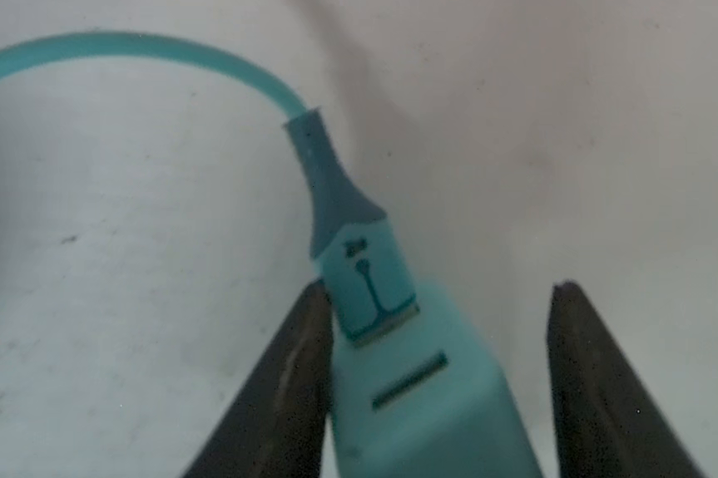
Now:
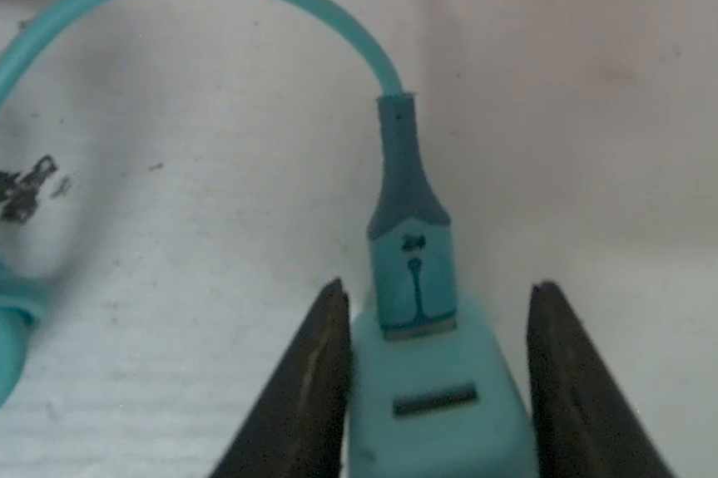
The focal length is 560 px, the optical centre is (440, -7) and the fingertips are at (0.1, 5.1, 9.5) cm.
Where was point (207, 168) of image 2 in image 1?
[124, 242]
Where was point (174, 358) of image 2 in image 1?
[62, 456]
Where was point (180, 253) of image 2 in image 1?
[85, 334]
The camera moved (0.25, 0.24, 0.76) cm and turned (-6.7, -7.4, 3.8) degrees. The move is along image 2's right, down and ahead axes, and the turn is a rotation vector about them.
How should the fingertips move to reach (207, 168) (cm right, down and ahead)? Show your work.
Same point in image 1: (124, 242)
Lens distortion: small
Without the rotation = (124, 242) rotated by (6.7, 7.4, -3.8) degrees = (237, 171)
Disparity in x = 237 - 207 = 30 px
Pixels from centre = 237 - 440 = -203 px
Depth = (focal length * move right - pixels from centre * move ahead) / disparity = (560 * 0.25 - (-203) * 0.76) / 30 = (140 - (-154.28)) / 30 = 294.28 / 30 = 9.8 cm
Right of the camera ≈ -4.1 cm
Down from the camera ≈ 2.9 cm
Offset = (right, down, depth) - fingertips = (-4.1, 2.9, 9.8) - (0.1, 5.1, 9.5) = (-4.2, -2.2, 0.3) cm
Between the fingers? no
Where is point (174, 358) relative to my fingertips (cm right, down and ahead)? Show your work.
Same point in image 1: (62, 456)
Lens distortion: small, but non-square pixels can throw off triangulation
Estimated depth ≈ 10.4 cm
Right of the camera ≈ -5.0 cm
Down from the camera ≈ 6.3 cm
Offset = (right, down, depth) - fingertips = (-5.0, 6.3, 10.4) - (0.1, 5.1, 9.5) = (-5.1, 1.2, 0.9) cm
Between the fingers? no
